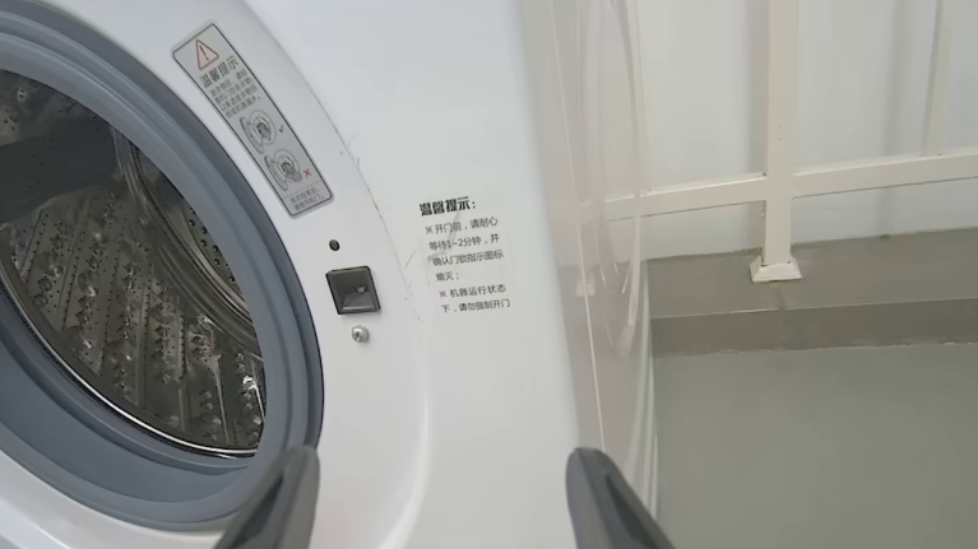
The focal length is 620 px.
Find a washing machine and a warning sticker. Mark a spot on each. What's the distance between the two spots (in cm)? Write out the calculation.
Washing machine: at (114, 189), depth ~ 65.6 cm
Warning sticker: at (211, 61), depth ~ 24.8 cm
Gap in the image plane ~ 25.1 cm
Depth gap = 65.6 - 24.8 = 40.8 cm
Total distance = sqrt(gap in the image plane**2 + depth gap**2) = sqrt(25.1**2 + 40.8**2) = 47.9 cm
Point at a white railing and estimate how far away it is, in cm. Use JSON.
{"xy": [693, 198], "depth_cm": 91.8}
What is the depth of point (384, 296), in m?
0.279
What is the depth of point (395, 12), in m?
0.201
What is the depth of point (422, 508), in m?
0.316
